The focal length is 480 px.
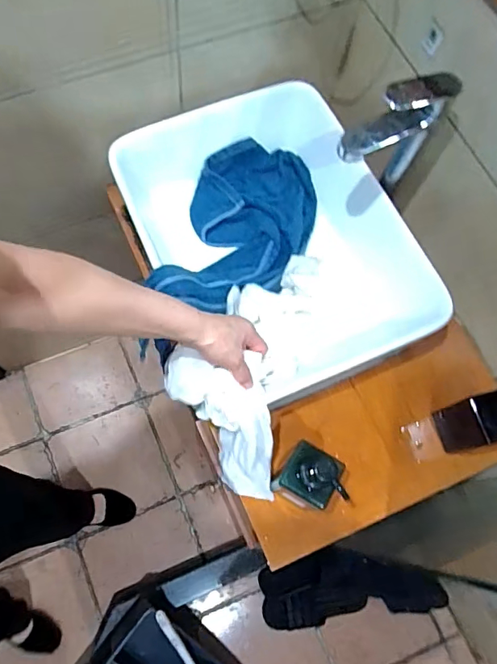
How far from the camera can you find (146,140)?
75.8cm

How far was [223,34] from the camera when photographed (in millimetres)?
704

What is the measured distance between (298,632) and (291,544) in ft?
2.245

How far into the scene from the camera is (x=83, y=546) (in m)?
1.197

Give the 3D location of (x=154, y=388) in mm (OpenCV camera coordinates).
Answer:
(-274, 165, 1362)

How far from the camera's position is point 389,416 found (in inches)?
29.53

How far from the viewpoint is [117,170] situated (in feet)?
2.500

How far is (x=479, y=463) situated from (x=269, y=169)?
576mm

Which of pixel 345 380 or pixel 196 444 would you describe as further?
pixel 196 444

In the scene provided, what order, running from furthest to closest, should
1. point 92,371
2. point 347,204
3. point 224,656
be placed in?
point 92,371 → point 224,656 → point 347,204

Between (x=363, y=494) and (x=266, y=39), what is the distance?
0.690m

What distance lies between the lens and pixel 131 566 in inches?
47.24

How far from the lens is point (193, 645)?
1066mm

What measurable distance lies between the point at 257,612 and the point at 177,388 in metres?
0.897

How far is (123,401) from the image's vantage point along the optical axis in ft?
4.410

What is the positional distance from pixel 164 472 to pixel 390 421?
0.745 metres

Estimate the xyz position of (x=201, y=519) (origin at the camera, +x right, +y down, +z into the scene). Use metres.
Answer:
(-0.128, 0.506, 1.257)

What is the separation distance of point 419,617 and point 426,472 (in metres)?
0.701

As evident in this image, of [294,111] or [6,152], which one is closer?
[6,152]

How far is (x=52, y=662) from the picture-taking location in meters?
1.083

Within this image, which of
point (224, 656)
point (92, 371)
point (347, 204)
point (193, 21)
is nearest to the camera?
point (193, 21)

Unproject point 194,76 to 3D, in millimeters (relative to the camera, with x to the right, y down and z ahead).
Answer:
(-84, -387, 745)

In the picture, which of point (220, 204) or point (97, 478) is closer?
point (220, 204)
